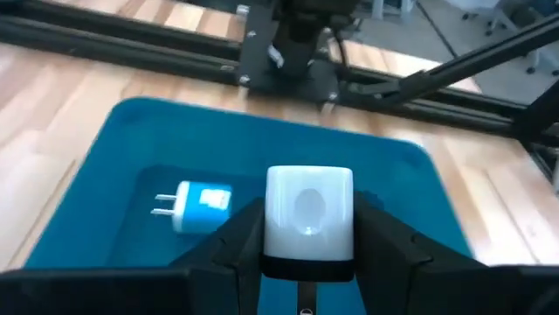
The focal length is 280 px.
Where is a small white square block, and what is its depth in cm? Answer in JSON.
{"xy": [309, 191], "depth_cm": 9.3}
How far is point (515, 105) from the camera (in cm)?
43.5
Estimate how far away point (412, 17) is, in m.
3.382
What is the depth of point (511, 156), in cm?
41.2
